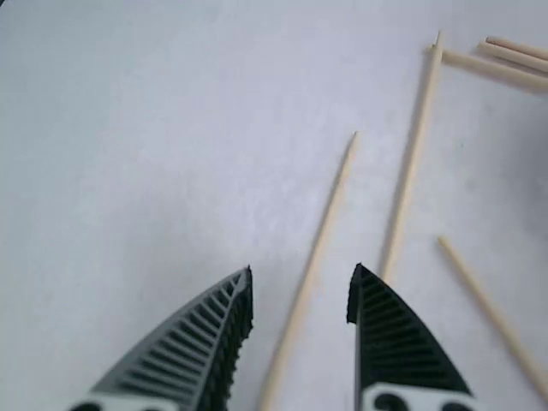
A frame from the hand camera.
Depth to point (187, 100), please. 0.283m
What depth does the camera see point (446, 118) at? 0.218m
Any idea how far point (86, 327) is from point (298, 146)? 0.159m
